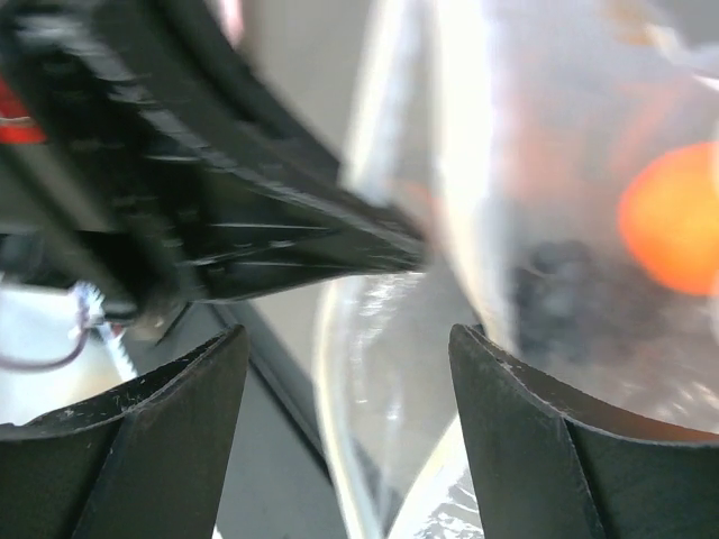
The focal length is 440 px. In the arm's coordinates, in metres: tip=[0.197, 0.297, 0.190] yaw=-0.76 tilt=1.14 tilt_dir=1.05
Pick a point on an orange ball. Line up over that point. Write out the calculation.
Orange ball: at (670, 204)
Spot straight below the gripper: (466, 350)
Gap right in the picture ≈ 0.119 m
Gap up in the picture ≈ 0.069 m
Picture right, in the arm's axes = (cos(yaw), sin(yaw)) = (cos(-0.76), sin(-0.76)) = (0.725, -0.689)
Picture up, in the arm's axes = (-sin(yaw), cos(yaw)) = (0.689, 0.725)
Move = gap right × picture right + gap up × picture up = 0.119 × (0.725, -0.689) + 0.069 × (0.689, 0.725) = (0.134, -0.032) m
Target = tip + move = (0.197, 0.297) + (0.134, -0.032) = (0.331, 0.265) m
Distance to move = √(0.134² + (-0.032)²) = 0.138 m
Lined up before moving (within 0.02 m)? 0.138 ≥ 0.02, so no
